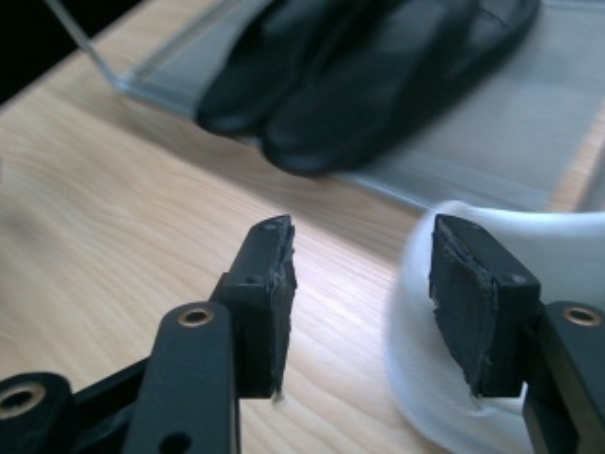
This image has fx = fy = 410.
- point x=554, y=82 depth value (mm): 283
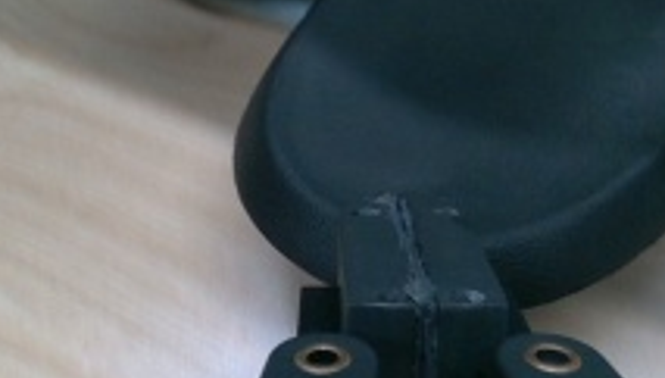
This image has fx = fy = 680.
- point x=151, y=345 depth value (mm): 151
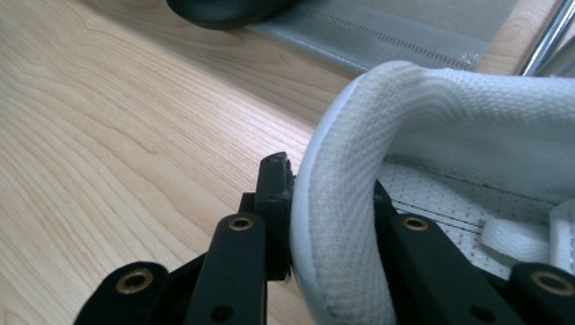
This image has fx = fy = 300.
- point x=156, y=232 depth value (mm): 170
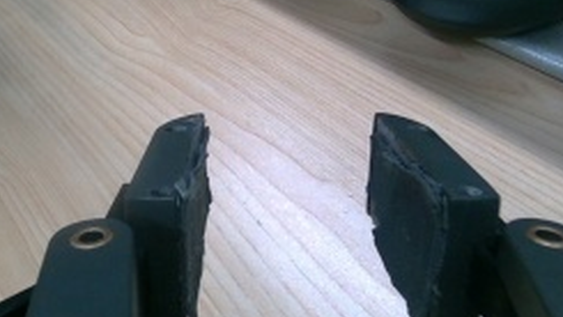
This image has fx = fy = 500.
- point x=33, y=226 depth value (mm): 238
